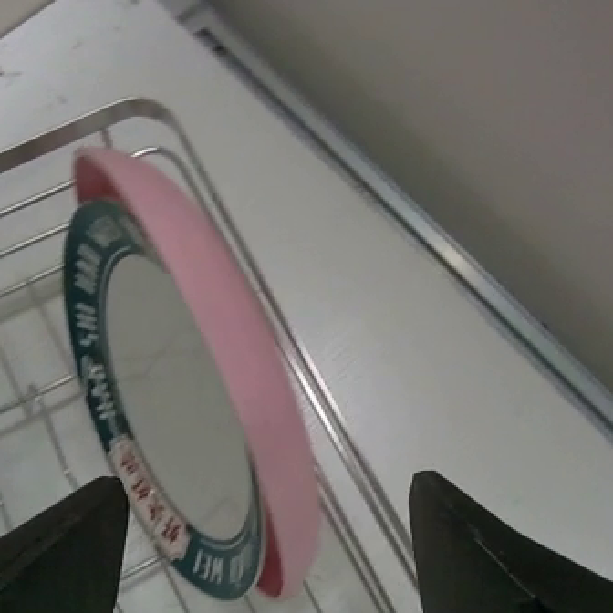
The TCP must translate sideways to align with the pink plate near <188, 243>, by 2.6cm to the left.
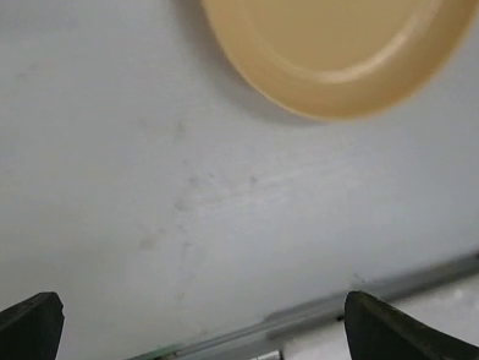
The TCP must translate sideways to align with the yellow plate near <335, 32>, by 8.0cm to the right.
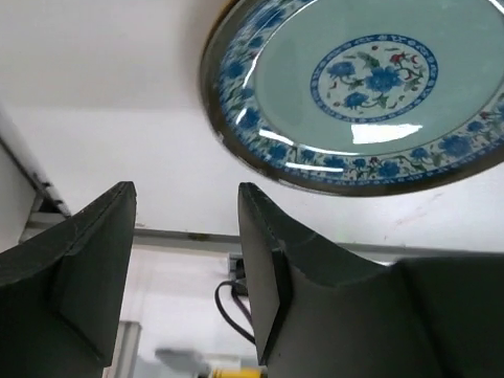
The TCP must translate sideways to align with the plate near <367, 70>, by 8.0cm to the right.
